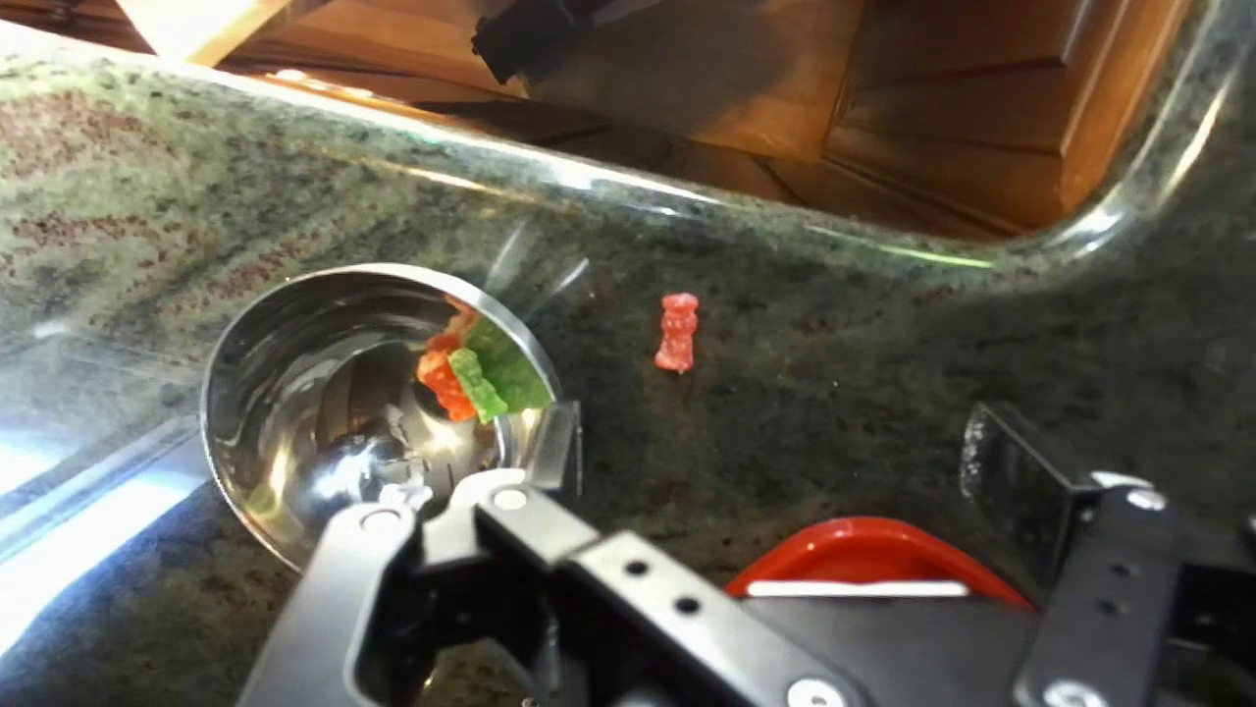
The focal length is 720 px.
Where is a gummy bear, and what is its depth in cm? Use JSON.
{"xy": [678, 335], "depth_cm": 26.7}
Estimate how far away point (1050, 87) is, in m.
0.370
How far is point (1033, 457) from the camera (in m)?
0.132
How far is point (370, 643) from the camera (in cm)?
8.5
